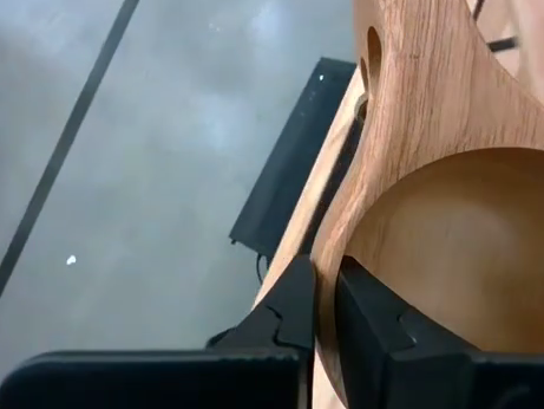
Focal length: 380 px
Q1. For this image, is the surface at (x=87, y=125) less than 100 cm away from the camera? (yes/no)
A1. no

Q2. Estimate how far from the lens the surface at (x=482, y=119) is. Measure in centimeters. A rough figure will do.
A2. 9 cm

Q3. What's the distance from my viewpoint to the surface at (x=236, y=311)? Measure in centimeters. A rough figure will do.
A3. 132 cm

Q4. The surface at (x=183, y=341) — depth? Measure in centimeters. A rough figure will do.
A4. 136 cm

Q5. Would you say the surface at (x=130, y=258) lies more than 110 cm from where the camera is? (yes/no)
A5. yes

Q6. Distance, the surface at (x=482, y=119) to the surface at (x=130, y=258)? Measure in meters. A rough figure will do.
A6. 1.52 m

